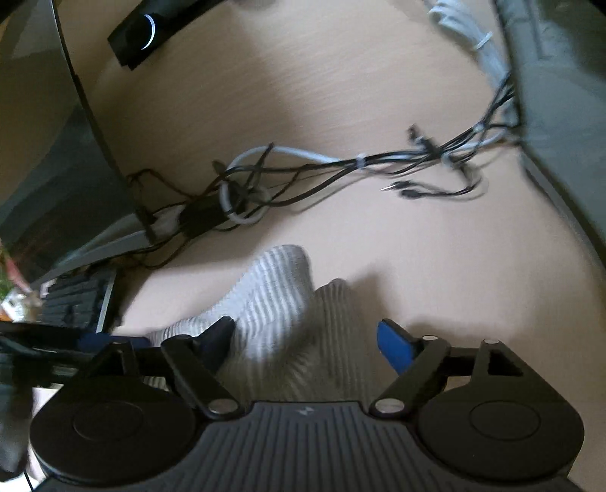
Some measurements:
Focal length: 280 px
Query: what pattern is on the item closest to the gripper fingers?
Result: Thin stripes
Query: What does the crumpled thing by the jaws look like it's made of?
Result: It looks like soft woven or knitted fabric.
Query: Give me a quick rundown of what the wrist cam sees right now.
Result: A light tabletop with a bunched-up grey and white cloth near the gripper at the bottom of the view. Behind it, a bundle of mostly black cables runs across the surface, with a dark screen on the left and a dark grey panel or case on the right. Part of a black keyboard shows at the left, below the screen.
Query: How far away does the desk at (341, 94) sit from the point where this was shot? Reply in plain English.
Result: The camera sees the desk at (341, 94) at a depth of 31.1 cm.
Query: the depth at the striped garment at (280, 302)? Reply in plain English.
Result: The range from the camera to the striped garment at (280, 302) is 13.5 cm.
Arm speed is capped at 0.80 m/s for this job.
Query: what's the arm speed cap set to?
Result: 0.80 m/s
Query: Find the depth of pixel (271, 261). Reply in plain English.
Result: Along the camera's viewing axis, pixel (271, 261) is 14.8 cm out.
